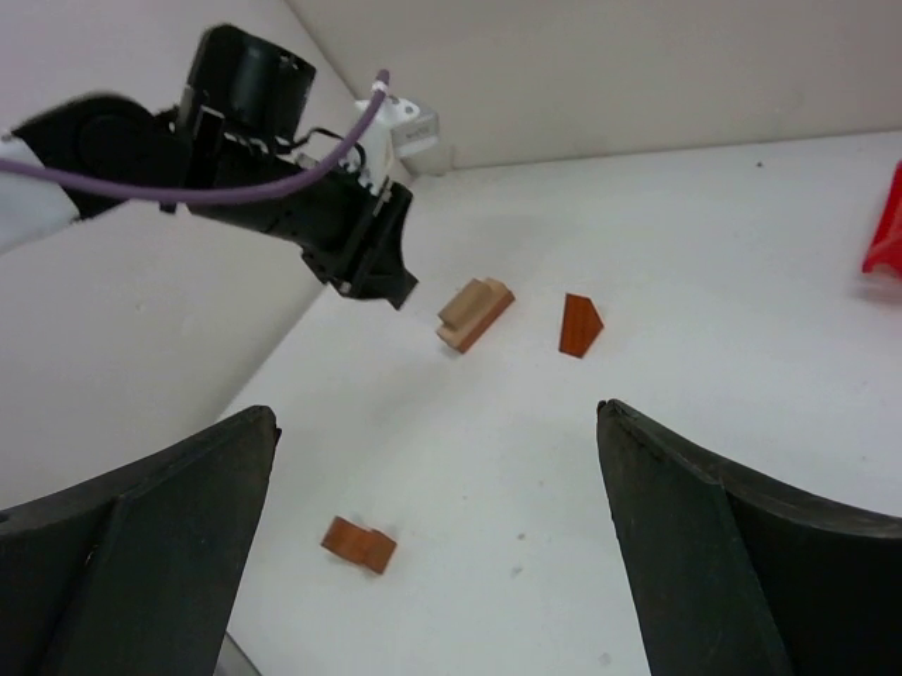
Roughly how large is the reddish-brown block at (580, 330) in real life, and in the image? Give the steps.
True size ≈ 5.8 cm
Endpoints: (577, 357), (586, 297)
Size in the image = √((586 - 577)² + (357 - 297)²) = 61 px
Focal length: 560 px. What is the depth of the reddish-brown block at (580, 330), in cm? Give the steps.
Distance from the camera = focal length · true size / size in the image = 560 · 5.8 / 61 = 53.2 cm
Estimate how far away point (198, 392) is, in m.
0.80
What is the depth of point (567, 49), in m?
0.64
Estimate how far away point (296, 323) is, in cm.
86.0
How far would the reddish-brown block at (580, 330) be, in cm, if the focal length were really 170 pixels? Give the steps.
Distance from the camera = focal length · true size / size in the image = 170 · 5.8 / 61 = 16.2 cm
